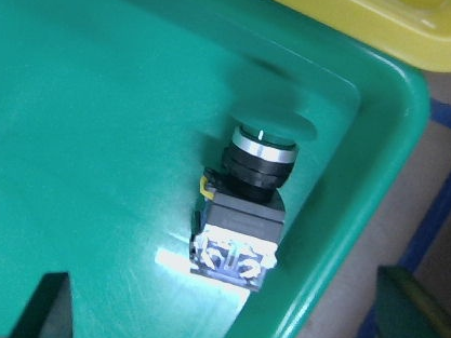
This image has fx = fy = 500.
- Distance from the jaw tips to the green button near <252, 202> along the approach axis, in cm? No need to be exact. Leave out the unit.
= 5
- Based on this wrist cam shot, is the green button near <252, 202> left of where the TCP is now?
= No.
